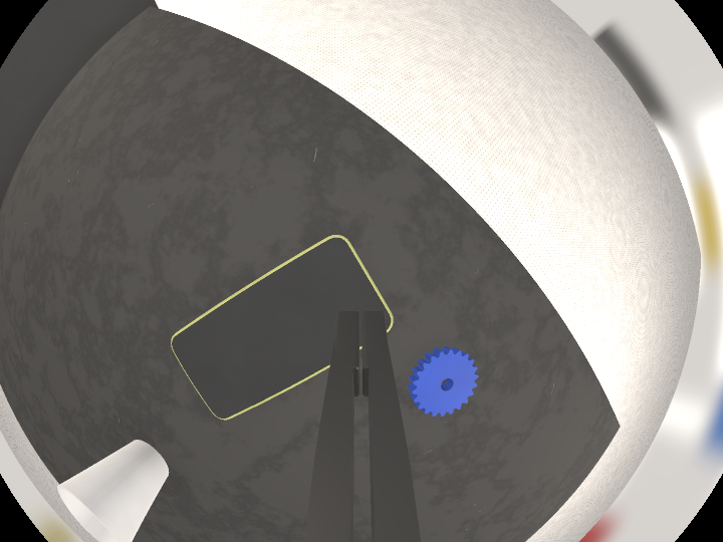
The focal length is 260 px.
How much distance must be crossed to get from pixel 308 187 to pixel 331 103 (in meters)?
0.08

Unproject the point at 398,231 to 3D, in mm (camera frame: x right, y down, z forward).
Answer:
(26, -28, 181)

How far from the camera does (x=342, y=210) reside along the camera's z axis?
0.18m

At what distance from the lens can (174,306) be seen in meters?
0.16

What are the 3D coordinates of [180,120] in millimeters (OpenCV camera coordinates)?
(-163, -135, 163)

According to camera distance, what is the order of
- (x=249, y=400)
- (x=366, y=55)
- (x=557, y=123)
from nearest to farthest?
(x=249, y=400), (x=366, y=55), (x=557, y=123)

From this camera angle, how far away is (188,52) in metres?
0.16

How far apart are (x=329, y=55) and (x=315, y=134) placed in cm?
111.7

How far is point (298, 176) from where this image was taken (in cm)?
17.4

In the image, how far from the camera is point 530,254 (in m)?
0.94

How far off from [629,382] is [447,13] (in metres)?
2.90

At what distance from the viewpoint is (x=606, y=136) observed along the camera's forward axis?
1110 millimetres

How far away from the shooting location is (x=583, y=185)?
1018mm

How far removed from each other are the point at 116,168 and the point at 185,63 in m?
0.13

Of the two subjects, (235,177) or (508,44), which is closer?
(235,177)

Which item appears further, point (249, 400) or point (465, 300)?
point (465, 300)

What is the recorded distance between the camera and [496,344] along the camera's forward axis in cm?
18.7
